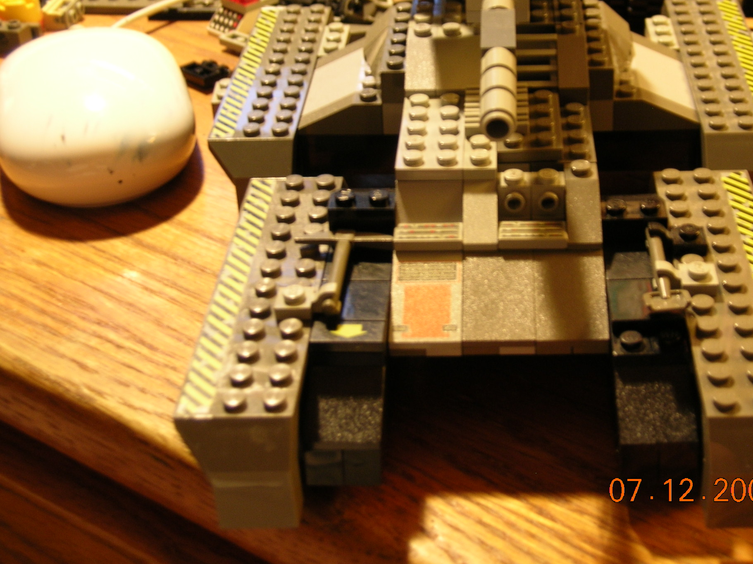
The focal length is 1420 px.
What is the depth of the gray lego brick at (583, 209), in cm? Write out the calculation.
Edges: (579, 159), (585, 248)
Real size ≈ 2.1 cm
Apparent size = √((585 - 579)² + (248 - 159)²) = 89 px
Distance = focal length × real size / apparent size = 1420 × 2.1 / 89 = 33.5 cm
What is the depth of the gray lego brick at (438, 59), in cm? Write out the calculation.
Edges: (406, 57), (481, 57)
Real size ≈ 2.0 cm
Apparent size = 481 - 406 = 75 px
Distance = focal length × real size / apparent size = 1420 × 2.0 / 75 = 37.9 cm
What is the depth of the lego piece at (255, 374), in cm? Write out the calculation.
Edges: (268, 177), (230, 529)
Real size ≈ 8.1 cm
Apparent size = √((268 - 230)² + (529 - 177)²) = 354 px
Distance = focal length × real size / apparent size = 1420 × 8.1 / 354 = 32.5 cm
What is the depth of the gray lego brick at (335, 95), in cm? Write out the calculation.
Edges: (359, 47), (359, 134)
Real size ≈ 2.5 cm
Apparent size = 134 - 47 = 87 px
Distance = focal length × real size / apparent size = 1420 × 2.5 / 87 = 40.8 cm
